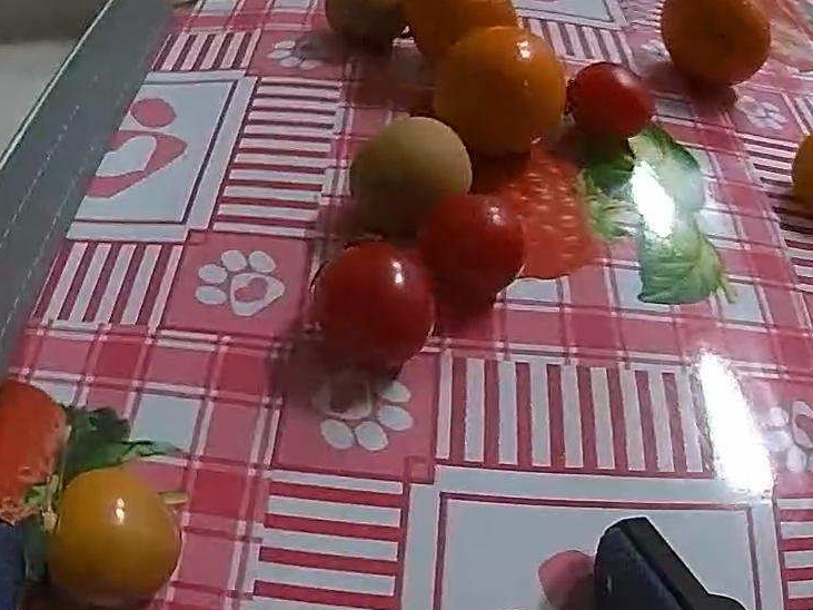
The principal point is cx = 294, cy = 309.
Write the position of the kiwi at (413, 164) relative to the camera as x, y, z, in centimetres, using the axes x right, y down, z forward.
[2.3, -3.5, 14.4]
